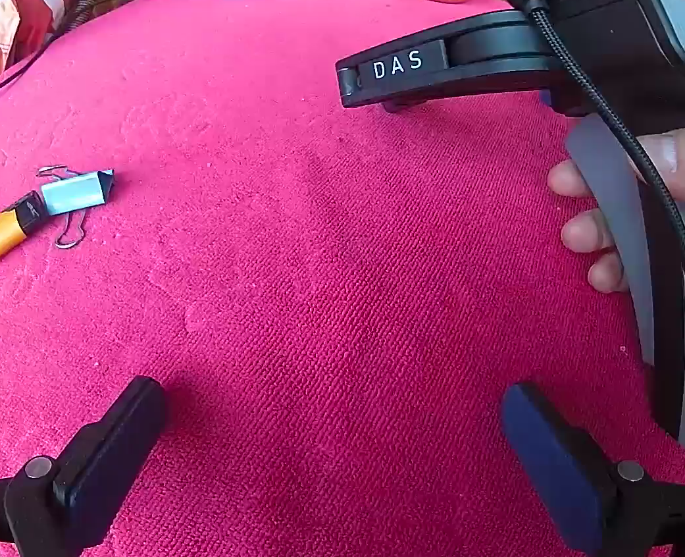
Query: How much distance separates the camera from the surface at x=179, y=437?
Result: ~0.104 m
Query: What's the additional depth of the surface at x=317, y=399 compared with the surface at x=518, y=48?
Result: ~0.026 m
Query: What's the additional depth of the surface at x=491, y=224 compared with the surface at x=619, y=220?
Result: ~0.046 m
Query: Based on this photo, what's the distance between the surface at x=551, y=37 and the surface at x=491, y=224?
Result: ~0.085 m
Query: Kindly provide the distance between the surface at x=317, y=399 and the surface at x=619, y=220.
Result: ~0.110 m
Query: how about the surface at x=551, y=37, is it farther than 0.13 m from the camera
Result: no
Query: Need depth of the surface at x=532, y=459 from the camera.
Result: ~0.088 m
